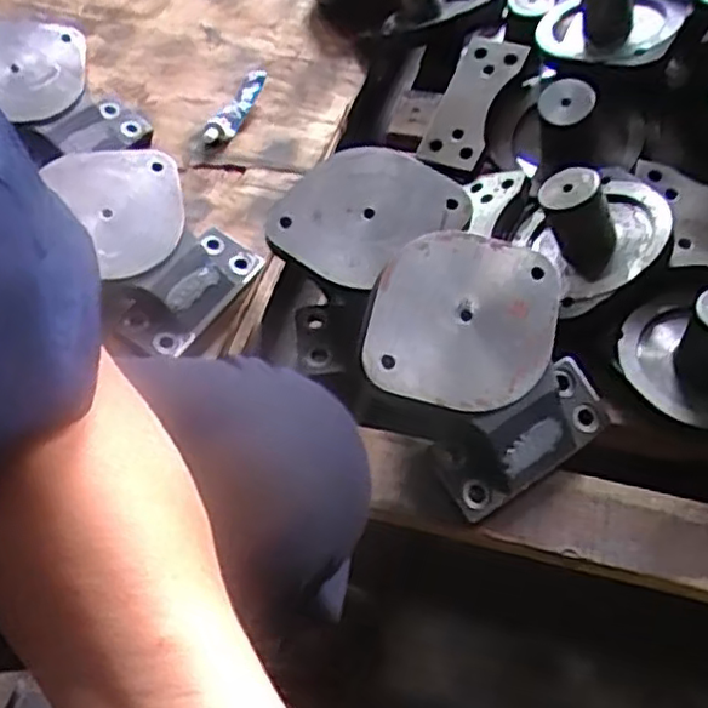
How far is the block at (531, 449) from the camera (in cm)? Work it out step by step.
Edge pixels: (446, 490), (595, 389)
Actual size ≈ 12.5 cm
Apparent size = √((595 - 446)² + (490 - 389)²) = 180 px
Focal length ≈ 810 px
Depth = focal length × actual size / apparent size = 810 × 12.5 / 180 = 56.2 cm
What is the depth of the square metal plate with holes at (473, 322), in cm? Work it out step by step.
Edge pixels: (373, 299), (553, 345)
Actual size ≈ 12.3 cm
Apparent size = √((553 - 373)² + (345 - 299)²) = 186 px
Depth = focal length × actual size / apparent size = 810 × 12.3 / 186 = 53.6 cm
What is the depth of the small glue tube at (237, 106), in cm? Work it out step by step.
Edge pixels: (267, 73), (204, 146)
Actual size ≈ 9.5 cm
Apparent size = √((267 - 204)² + (146 - 73)²) = 96 px
Depth = focal length × actual size / apparent size = 810 × 9.5 / 96 = 80.2 cm
